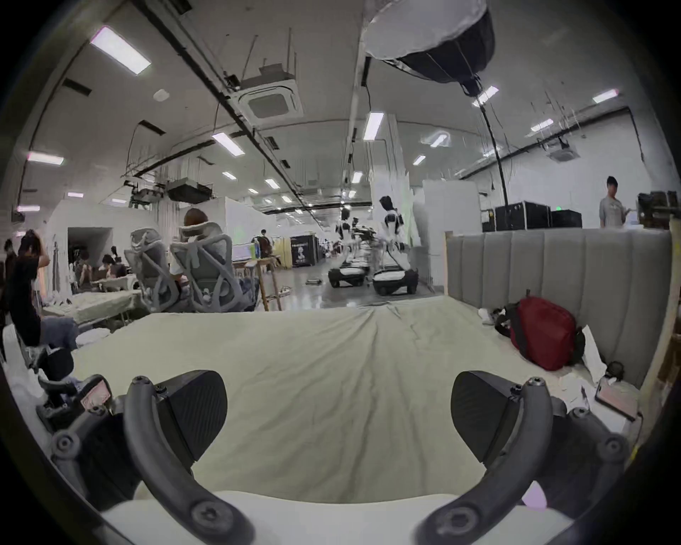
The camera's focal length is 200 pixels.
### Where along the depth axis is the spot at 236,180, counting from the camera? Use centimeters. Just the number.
665.7

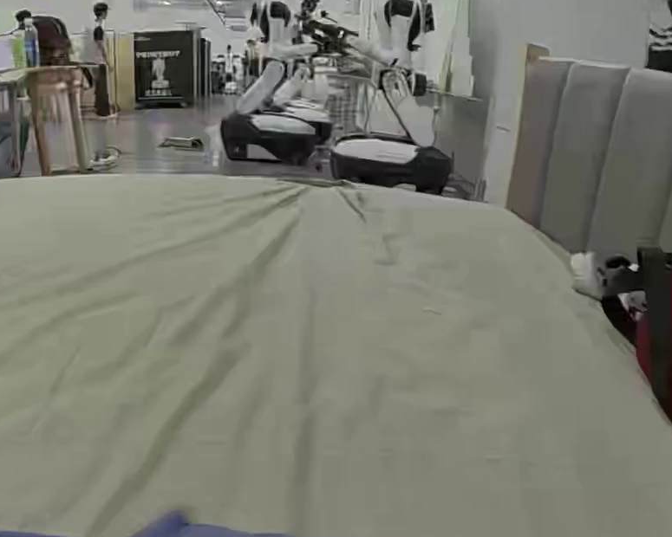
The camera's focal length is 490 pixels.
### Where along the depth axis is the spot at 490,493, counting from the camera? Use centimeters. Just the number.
30.4

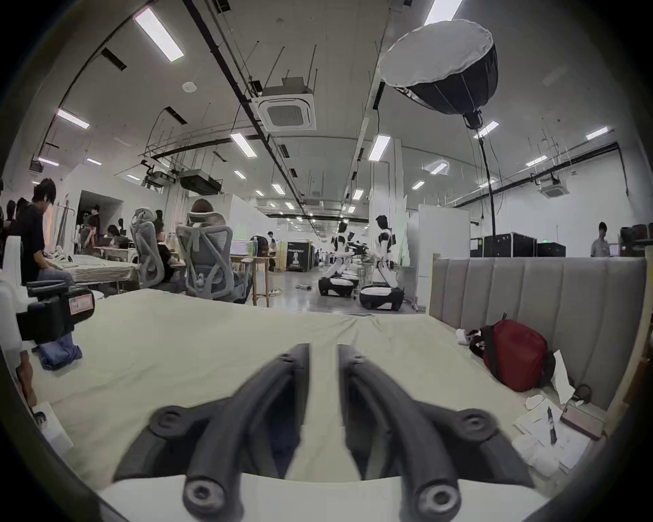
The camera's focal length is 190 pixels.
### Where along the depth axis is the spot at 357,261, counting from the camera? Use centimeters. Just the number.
417.6

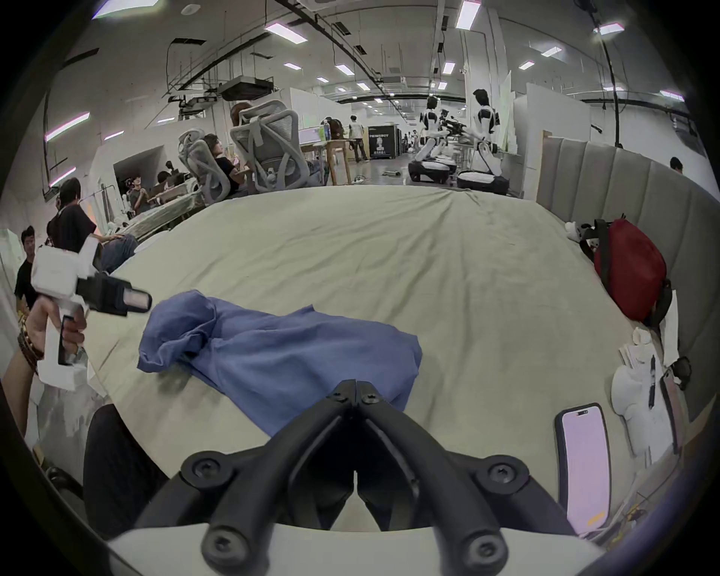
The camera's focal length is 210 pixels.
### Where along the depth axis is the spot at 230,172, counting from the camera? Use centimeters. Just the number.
142.3

